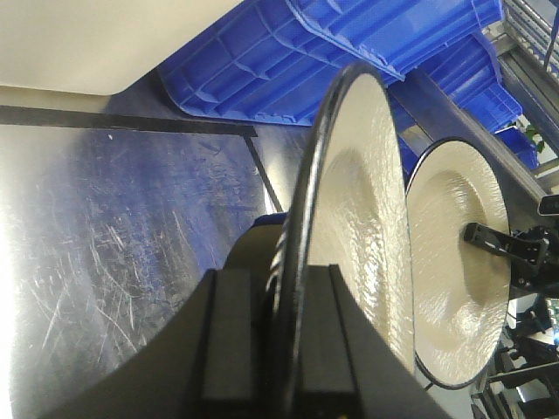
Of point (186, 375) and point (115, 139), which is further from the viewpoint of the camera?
point (115, 139)

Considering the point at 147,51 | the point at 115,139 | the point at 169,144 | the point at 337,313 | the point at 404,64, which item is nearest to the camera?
the point at 337,313

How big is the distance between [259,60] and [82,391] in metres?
0.316

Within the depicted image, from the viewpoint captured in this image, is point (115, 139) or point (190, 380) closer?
point (190, 380)

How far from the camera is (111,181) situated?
36.1 centimetres

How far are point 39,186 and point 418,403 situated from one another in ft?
1.021

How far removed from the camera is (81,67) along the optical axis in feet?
1.053

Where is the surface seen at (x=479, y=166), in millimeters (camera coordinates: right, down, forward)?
(199, -23, 412)

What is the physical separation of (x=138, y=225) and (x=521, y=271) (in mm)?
409

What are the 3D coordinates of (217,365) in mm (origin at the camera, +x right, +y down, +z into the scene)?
(-10, 31, 75)

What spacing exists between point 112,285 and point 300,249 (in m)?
0.264

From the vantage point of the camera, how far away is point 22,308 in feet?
0.856

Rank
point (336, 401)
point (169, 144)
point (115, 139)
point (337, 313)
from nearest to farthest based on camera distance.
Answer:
point (336, 401) < point (337, 313) < point (115, 139) < point (169, 144)

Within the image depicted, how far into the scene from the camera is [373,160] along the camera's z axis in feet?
0.654

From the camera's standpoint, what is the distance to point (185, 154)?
0.456 metres

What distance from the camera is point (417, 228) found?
1.174 ft

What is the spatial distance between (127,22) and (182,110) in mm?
165

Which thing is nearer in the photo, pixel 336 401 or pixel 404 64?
pixel 336 401

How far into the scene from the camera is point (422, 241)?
36.7 centimetres

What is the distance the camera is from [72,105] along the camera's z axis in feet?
1.178

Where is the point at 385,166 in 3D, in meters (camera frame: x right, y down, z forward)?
(0.055, -0.011, 0.208)

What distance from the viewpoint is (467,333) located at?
44.4 centimetres

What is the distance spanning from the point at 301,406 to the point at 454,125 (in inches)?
34.02
